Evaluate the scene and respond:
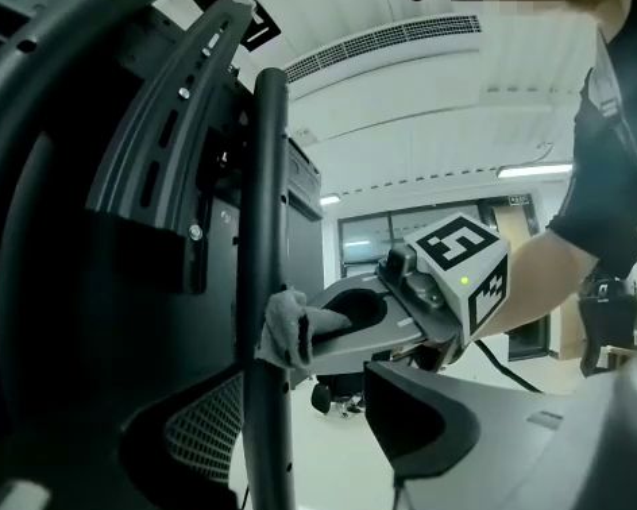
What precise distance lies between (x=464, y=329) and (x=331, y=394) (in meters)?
2.00

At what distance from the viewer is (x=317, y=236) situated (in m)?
0.45

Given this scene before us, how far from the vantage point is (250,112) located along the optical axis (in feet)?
0.74

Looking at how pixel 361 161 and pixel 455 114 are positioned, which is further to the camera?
pixel 361 161

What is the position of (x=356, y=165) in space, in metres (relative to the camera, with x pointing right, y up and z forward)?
(0.552, 1.279, 2.783)

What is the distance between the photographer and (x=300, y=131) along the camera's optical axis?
169.6 cm

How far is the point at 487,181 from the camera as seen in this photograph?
2725mm

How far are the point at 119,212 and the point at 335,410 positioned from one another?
238.5cm

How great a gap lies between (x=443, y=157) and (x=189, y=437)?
3356mm

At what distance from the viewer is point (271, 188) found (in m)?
0.19

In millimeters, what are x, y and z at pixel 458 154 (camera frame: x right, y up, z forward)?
(1926, 1397, 2397)

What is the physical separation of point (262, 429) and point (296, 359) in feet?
0.32

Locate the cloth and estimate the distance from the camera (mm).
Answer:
(286, 327), 125 mm

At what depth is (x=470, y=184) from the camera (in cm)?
287.9

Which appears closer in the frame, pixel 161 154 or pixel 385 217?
pixel 161 154

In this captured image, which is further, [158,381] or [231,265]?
[231,265]

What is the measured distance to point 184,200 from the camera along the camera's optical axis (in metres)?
0.14

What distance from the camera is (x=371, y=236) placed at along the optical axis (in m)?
3.82
